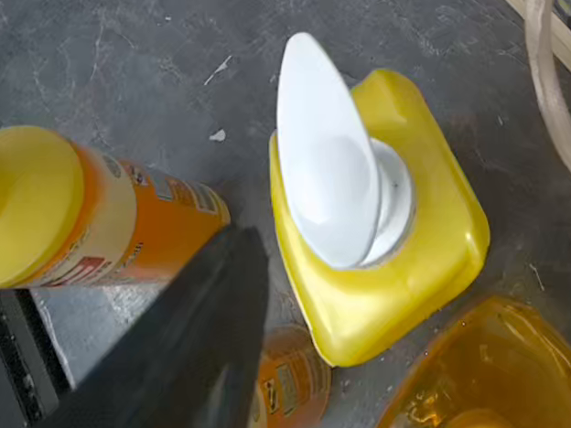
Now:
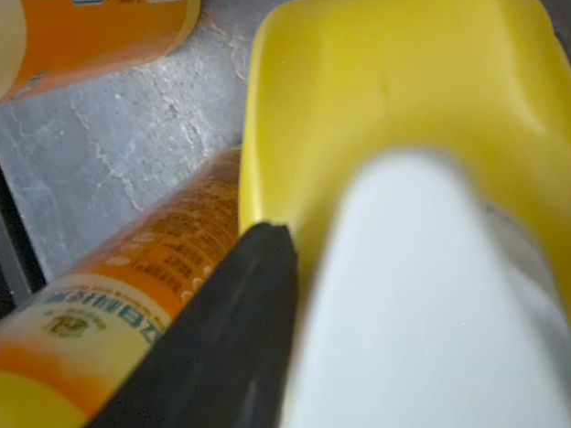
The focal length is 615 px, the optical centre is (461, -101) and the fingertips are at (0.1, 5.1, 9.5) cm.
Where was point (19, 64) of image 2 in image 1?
[131, 234]
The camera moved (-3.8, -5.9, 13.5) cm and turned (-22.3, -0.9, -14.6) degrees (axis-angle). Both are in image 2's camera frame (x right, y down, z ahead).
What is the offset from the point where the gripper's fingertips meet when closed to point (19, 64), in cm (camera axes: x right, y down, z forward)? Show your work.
Match in image 1: (131, 234)
Lens distortion: small, but non-square pixels can throw off triangulation
Depth ≈ 17.3 cm
Right of the camera ≈ -12.5 cm
Down from the camera ≈ 4.3 cm
From the fingertips = (right, down, depth) - fingertips = (-12.5, 4.3, 17.3) - (0.1, 5.1, 9.5) = (-12.6, -0.8, 7.8) cm
Between the fingers? no
